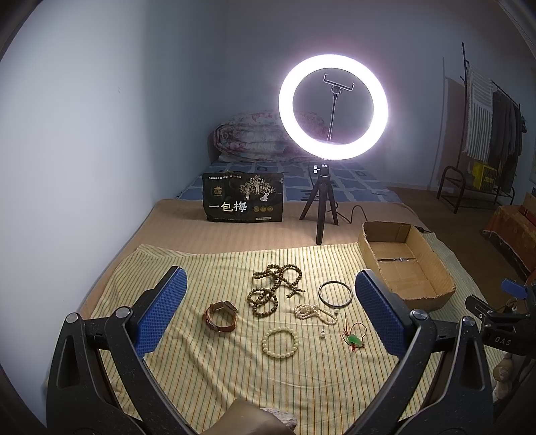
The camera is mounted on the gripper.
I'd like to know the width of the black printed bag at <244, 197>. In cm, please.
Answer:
About 14.8 centimeters
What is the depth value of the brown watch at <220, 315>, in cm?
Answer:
About 33.4 centimeters
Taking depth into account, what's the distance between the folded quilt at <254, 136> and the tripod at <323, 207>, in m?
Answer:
About 0.848 meters
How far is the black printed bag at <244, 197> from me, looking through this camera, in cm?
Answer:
About 59.5 centimeters
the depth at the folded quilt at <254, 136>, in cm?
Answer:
About 121.1 centimeters
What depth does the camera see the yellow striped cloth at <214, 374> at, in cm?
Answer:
About 23.0 centimeters
